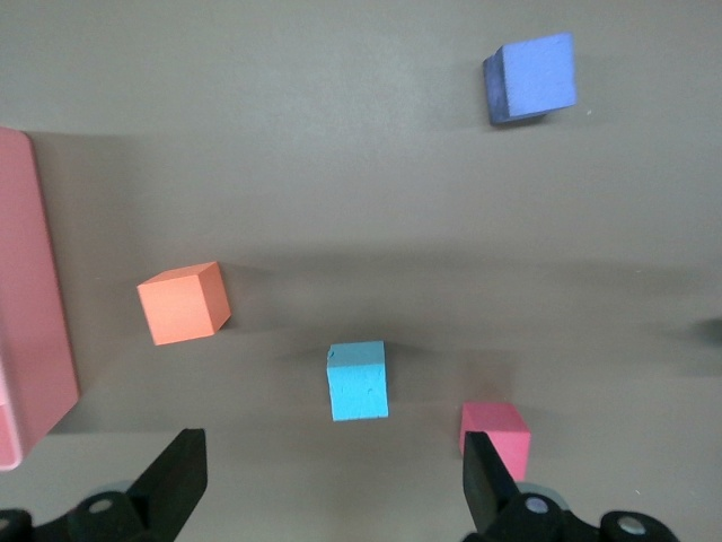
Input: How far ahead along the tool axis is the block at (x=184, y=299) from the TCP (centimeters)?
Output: 25.3 cm or so.
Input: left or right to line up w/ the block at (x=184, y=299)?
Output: Looks like left.
